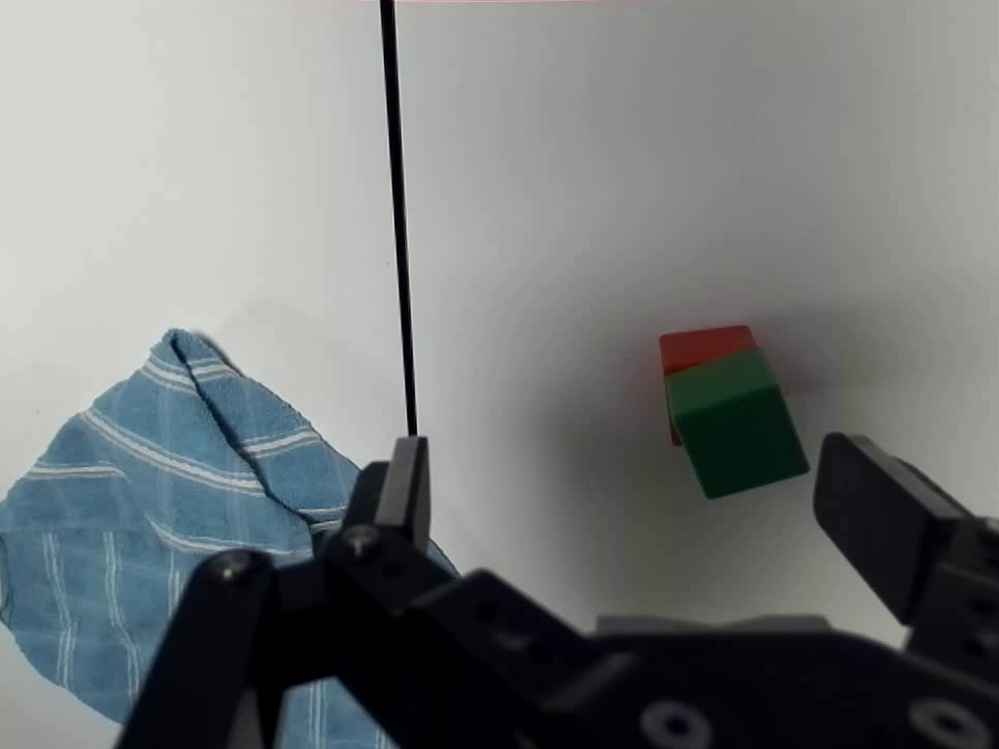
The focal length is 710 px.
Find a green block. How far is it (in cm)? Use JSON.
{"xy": [741, 438], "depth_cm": 32.9}
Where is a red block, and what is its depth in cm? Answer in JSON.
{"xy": [707, 344], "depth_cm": 39.5}
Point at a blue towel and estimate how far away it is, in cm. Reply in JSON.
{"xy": [135, 457], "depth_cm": 46.7}
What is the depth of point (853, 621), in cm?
47.7
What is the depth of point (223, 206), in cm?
43.9
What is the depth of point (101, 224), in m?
0.46
